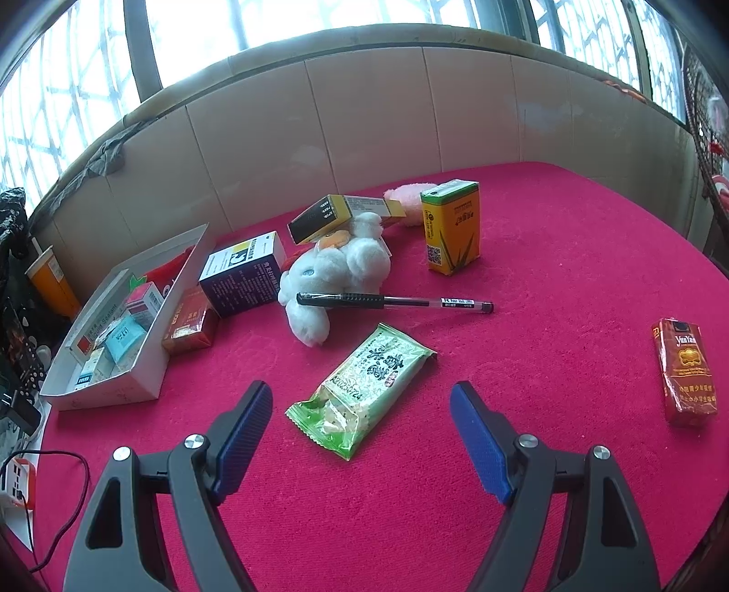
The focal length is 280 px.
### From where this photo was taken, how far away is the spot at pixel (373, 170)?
44.1 centimetres

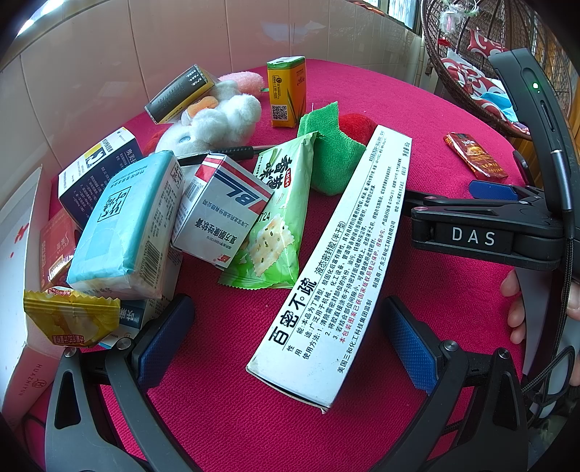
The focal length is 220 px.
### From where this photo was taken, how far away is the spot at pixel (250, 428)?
7.7 centimetres

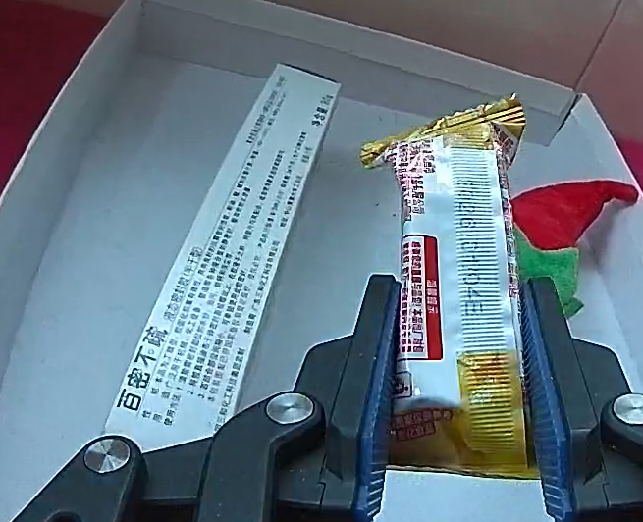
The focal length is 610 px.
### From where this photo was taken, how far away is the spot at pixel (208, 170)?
25.3 centimetres

